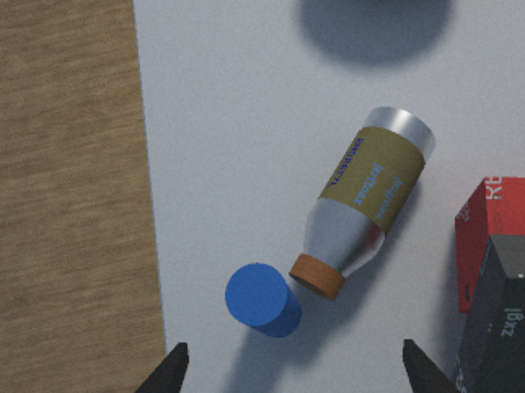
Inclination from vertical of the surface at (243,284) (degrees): 90
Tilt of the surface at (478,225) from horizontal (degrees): 90
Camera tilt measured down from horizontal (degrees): 66
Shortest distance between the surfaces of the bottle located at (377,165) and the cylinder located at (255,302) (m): 0.007
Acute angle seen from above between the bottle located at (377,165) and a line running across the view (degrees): 58
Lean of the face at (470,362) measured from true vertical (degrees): 0
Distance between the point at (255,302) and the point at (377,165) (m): 0.102
